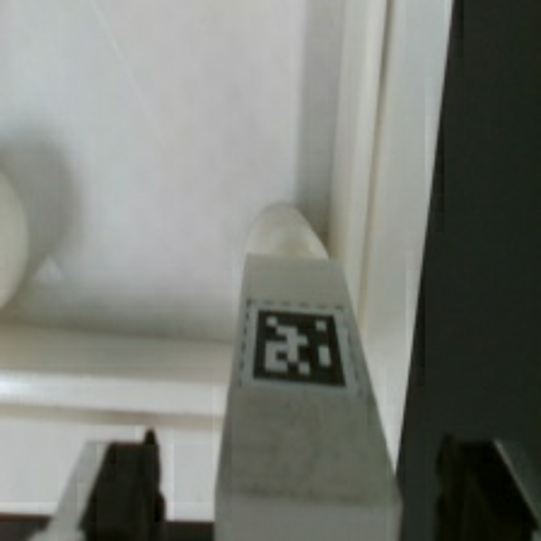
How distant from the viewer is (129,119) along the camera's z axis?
14.6 centimetres

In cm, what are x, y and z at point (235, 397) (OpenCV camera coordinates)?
(-0.8, 1.5, 7.9)

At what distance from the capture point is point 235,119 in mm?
152

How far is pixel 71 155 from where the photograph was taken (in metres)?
0.144

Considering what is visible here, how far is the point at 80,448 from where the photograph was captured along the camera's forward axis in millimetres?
134

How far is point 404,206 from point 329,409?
0.077 m

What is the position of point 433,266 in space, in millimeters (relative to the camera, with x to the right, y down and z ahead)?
(74, 0, 177)

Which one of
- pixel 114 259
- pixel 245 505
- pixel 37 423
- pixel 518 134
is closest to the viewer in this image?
pixel 245 505

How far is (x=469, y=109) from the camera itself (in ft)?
0.556

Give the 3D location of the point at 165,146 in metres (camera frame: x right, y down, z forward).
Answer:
(-0.043, -0.026, 0.149)

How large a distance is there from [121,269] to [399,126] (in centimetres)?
11.0

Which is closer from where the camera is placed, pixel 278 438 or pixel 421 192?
pixel 278 438

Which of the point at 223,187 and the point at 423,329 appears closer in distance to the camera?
the point at 223,187

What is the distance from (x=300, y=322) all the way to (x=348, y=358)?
0.014 meters

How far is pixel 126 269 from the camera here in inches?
6.02

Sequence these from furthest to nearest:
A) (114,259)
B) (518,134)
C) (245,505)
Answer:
1. (518,134)
2. (114,259)
3. (245,505)

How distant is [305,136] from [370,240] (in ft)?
0.124

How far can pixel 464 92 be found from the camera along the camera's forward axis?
0.168 metres

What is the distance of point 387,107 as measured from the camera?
134 mm

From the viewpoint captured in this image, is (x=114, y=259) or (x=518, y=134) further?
(x=518, y=134)

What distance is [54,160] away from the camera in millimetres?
144

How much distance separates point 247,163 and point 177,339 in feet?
0.166

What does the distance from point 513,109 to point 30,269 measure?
20.7 cm
